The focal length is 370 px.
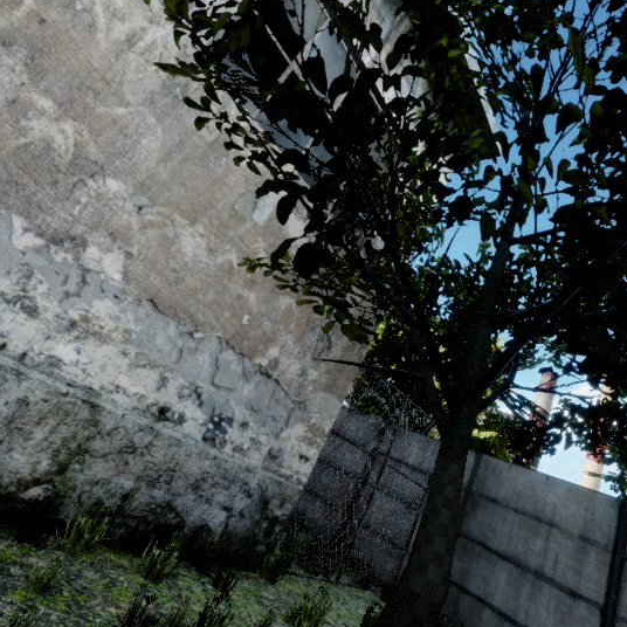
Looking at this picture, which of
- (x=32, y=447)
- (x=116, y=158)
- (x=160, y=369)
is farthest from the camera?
(x=160, y=369)

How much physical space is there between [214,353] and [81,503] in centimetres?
212

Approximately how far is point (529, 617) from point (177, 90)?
10.3m

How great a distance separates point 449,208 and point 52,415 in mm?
4330

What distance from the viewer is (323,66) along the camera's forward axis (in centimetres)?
219

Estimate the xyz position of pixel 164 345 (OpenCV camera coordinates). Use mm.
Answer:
(-1791, 391, 4654)

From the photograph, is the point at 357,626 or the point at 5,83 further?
the point at 357,626

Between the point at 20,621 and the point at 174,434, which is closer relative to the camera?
the point at 20,621

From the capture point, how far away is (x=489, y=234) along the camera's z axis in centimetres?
302

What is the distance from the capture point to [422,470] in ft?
31.7

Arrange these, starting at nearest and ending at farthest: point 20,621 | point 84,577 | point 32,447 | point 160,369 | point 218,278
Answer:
point 20,621
point 84,577
point 32,447
point 160,369
point 218,278

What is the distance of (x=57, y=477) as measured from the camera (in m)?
4.04

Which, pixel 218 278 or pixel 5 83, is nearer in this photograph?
pixel 5 83

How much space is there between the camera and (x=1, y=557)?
3.30 metres

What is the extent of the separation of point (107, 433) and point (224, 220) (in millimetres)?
2894

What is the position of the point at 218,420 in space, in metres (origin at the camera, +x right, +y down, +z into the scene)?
(-1.28, 1.46, 5.18)

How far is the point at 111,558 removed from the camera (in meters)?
4.14

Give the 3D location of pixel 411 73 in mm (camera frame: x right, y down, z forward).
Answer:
(630, -1537, 2365)

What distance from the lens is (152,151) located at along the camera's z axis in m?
4.43

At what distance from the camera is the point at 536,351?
4947mm

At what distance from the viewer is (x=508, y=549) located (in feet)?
24.7

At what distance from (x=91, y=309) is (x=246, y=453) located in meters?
2.84

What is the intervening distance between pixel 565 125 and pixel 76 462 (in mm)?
5139
